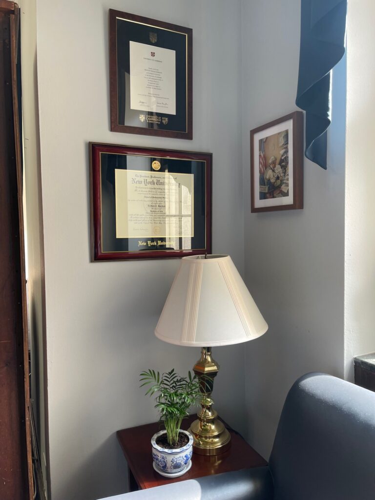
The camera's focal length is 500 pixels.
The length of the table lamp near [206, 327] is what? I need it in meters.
0.684 meters.

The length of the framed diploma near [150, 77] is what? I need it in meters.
0.478 meters.

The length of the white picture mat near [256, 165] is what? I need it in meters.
0.323 meters.

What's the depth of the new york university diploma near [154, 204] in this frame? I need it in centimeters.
199.2 centimeters.

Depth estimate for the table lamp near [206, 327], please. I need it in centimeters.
165.8 centimeters.

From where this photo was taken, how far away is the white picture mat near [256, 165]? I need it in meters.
2.044 meters.

